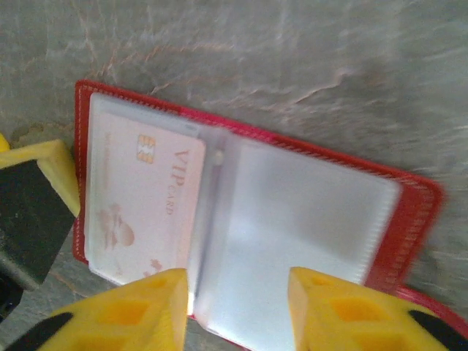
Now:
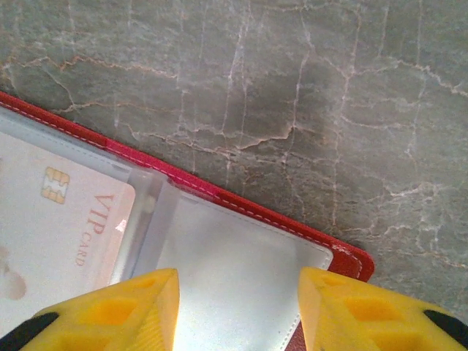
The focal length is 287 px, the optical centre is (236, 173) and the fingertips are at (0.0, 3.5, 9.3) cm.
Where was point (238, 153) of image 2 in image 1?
[292, 107]
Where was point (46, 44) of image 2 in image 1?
[134, 43]
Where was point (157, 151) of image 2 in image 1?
[223, 115]
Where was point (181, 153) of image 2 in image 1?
[243, 115]
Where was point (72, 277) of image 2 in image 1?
[164, 225]
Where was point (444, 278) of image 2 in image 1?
out of view
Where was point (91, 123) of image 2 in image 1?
[170, 100]
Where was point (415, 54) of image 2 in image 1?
out of view
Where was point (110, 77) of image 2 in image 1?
[181, 58]
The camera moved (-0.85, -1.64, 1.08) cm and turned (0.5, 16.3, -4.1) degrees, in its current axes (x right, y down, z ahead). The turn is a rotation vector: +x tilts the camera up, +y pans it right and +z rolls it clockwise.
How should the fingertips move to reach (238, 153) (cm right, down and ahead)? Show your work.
In image 1: (292, 107)
Lens distortion: small
Corrected for the turn = (292, 107) rotated by (-0.5, -16.3, 4.1) degrees = (214, 112)
Parallax in y = 112 - 153 = -41 px
Pixels from centre = 112 - 173 = -61 px
Depth = (focal length * move down - pixels from centre * move ahead) / parallax = (287 * (-1.64) - (-61) * 1.08) / (-41) = (-470.68 - (-65.88)) / (-41) = -404.8 / (-41) = 9.9 cm
Right of the camera = (x - centre x) * depth / focal length = (238 - 236) * 9.9 / 287 = 0.1 cm
Down from the camera = (y - centre y) * depth / focal length = (153 - 173) * 9.9 / 287 = -0.7 cm
Offset = (right, down, depth) - fingertips = (0.1, -0.7, 9.9) - (0.0, 3.5, 9.3) = (0.1, -4.2, 0.6) cm
Would the fingertips close on that exact spot? no
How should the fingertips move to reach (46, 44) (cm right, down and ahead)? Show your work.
In image 1: (134, 43)
Lens distortion: small
Corrected for the turn = (134, 43) rotated by (-0.5, -16.3, 4.1) degrees = (41, 15)
Parallax in y = 15 - 44 = -29 px
Pixels from centre = 15 - 173 = -158 px
Depth = (focal length * move down - pixels from centre * move ahead) / parallax = (287 * (-1.64) - (-158) * 1.08) / (-29) = (-470.68 - (-170.64)) / (-29) = -300.04 / (-29) = 10.3 cm
Right of the camera = (x - centre x) * depth / focal length = (46 - 236) * 10.3 / 287 = -6.8 cm
Down from the camera = (y - centre y) * depth / focal length = (44 - 173) * 10.3 / 287 = -4.6 cm
Offset = (right, down, depth) - fingertips = (-6.8, -4.6, 10.3) - (0.0, 3.5, 9.3) = (-6.8, -8.1, 1.0) cm
Would the fingertips close on that exact spot? no
